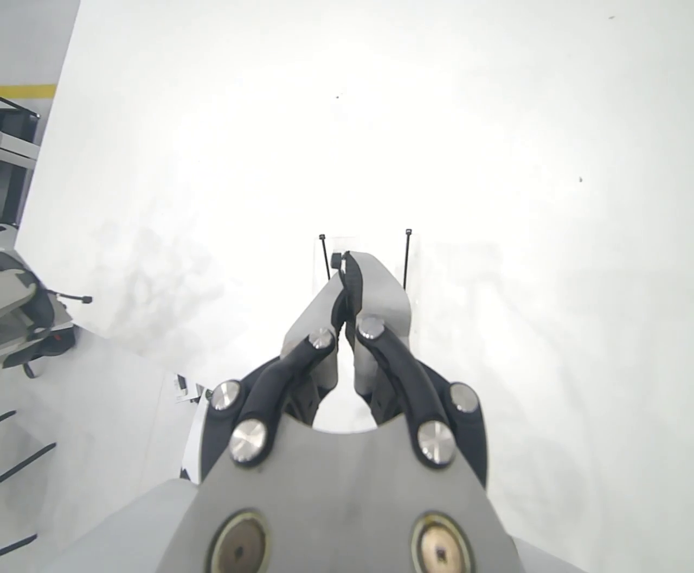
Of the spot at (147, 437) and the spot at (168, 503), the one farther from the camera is the spot at (147, 437).
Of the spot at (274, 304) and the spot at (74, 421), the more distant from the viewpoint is the spot at (74, 421).
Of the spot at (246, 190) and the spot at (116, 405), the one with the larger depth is the spot at (116, 405).
